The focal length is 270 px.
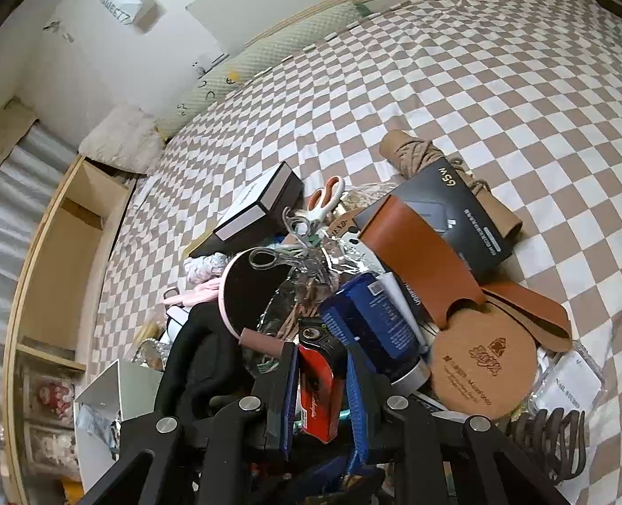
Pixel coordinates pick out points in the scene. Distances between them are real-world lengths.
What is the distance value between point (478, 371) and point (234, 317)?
8.12 inches

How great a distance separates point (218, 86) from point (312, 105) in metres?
0.564

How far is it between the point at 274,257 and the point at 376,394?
0.591 ft

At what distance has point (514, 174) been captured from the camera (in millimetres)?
248

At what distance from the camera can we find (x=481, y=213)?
0.613ft

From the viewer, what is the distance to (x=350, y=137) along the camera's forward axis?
41.0 centimetres

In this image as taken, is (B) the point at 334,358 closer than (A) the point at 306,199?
Yes

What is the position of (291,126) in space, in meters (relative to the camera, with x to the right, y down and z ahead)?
(-0.041, -0.259, 0.517)

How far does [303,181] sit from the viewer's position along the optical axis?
0.418 meters

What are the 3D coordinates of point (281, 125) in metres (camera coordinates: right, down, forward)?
(-0.065, -0.273, 0.540)

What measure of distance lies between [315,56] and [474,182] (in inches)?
26.82

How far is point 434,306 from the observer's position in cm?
19.0

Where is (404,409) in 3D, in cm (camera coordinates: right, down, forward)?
(2.9, 4.8, 7.0)

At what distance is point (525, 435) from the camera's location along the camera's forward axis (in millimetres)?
110

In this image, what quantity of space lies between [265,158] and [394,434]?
0.518 meters

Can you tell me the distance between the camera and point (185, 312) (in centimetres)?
33.4

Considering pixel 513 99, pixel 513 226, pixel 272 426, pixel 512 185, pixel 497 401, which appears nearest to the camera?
pixel 272 426

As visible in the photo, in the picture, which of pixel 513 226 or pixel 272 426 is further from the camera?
pixel 513 226

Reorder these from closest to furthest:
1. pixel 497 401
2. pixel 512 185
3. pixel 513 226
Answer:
pixel 497 401, pixel 513 226, pixel 512 185

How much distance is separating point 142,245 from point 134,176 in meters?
0.503

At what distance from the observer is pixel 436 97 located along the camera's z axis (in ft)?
1.171

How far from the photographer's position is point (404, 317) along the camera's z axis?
0.619ft

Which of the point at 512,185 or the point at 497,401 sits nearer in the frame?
the point at 497,401
